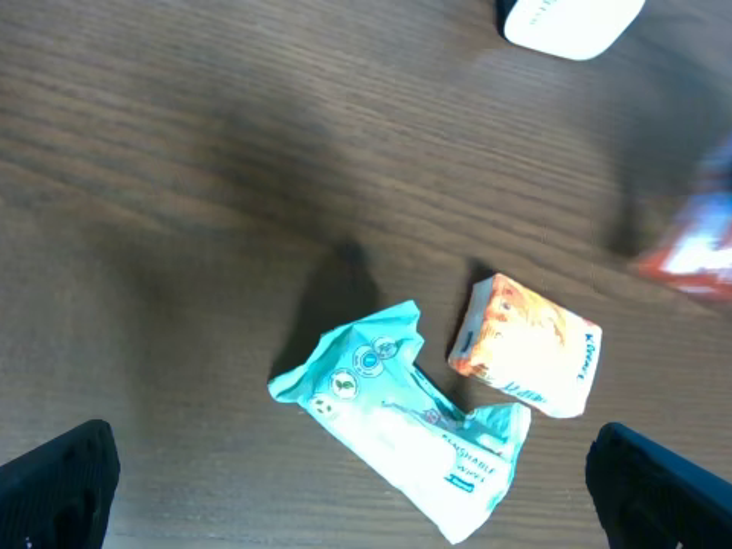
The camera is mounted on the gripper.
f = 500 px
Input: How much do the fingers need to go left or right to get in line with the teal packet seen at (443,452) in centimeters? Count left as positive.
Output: -4.0
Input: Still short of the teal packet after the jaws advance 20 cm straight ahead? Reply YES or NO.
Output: NO
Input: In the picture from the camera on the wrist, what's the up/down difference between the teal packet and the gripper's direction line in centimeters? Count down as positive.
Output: +8.9
